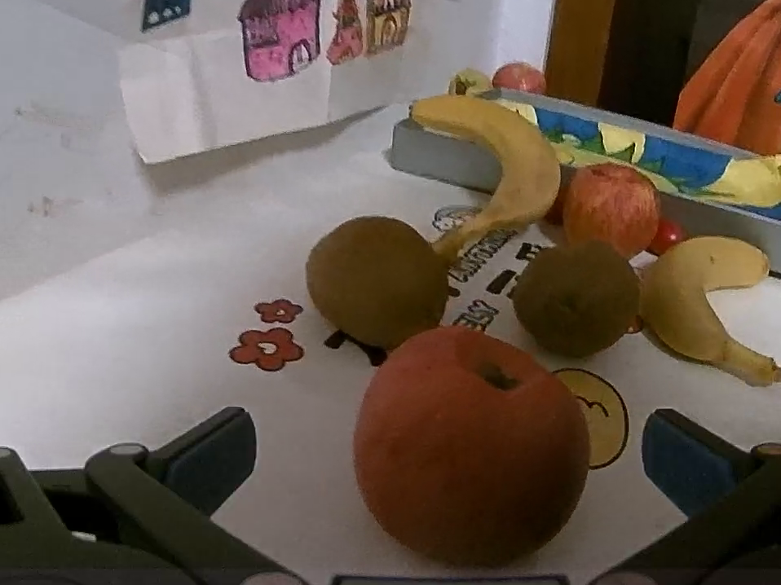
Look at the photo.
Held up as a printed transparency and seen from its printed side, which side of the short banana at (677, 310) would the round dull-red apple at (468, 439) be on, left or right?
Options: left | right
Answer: left
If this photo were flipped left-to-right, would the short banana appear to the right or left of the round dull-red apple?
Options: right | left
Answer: left
